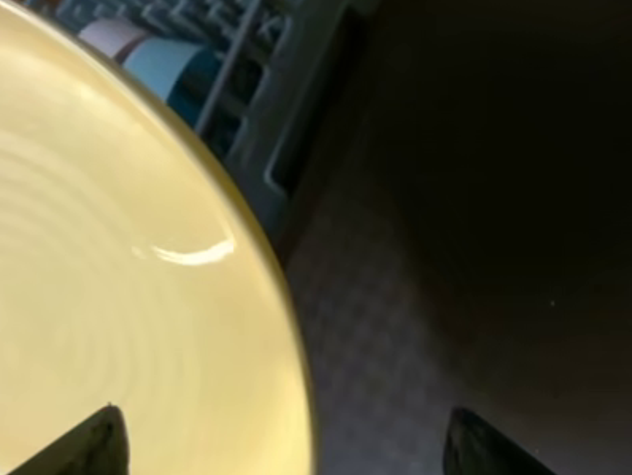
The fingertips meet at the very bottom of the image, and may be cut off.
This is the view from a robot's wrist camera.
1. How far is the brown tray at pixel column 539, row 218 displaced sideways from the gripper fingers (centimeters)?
14.2 right
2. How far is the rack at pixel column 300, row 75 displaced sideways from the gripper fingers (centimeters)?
1.3 right
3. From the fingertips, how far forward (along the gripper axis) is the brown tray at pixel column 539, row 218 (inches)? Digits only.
7.8
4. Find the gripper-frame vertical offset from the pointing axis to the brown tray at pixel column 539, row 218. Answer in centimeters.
2.4 down
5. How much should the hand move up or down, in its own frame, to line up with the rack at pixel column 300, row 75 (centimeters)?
3.9 up
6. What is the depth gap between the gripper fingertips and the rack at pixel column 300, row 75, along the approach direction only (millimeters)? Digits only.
331
